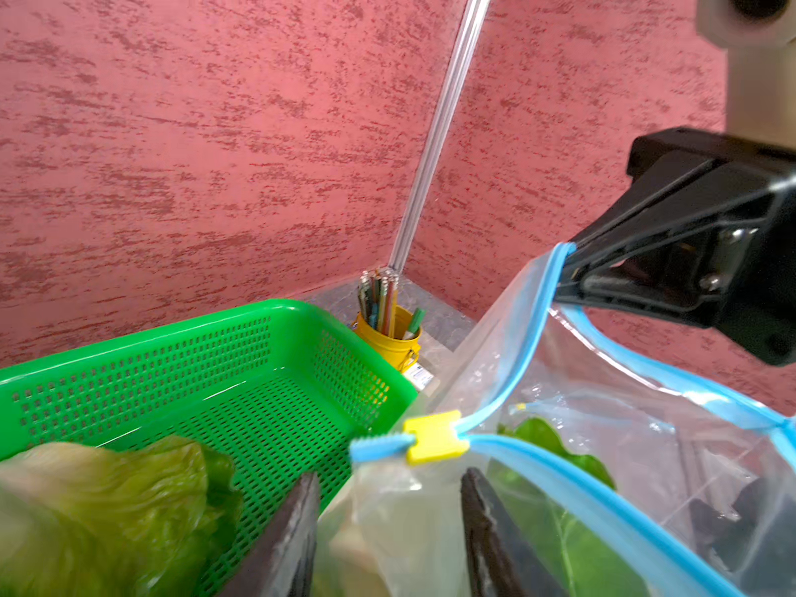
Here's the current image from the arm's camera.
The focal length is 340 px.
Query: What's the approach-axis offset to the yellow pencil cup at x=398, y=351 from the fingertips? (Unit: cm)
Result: 31.8 centimeters
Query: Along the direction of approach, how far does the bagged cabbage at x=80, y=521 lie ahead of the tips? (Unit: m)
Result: 0.067 meters
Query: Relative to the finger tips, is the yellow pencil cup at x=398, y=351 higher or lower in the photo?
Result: Higher
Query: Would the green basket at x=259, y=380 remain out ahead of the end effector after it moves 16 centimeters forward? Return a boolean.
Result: True
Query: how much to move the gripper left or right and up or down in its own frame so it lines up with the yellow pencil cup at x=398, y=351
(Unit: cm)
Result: Right by 1.2 centimeters, down by 18.4 centimeters
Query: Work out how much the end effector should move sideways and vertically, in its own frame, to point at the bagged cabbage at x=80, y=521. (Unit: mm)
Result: Left by 196 millimeters, down by 127 millimeters
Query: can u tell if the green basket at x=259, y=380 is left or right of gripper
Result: Left
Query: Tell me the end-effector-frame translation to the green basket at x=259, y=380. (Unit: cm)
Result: Left by 18.1 centimeters, down by 22.0 centimeters, forward by 30.5 centimeters
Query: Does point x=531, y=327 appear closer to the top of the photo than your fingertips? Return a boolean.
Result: True
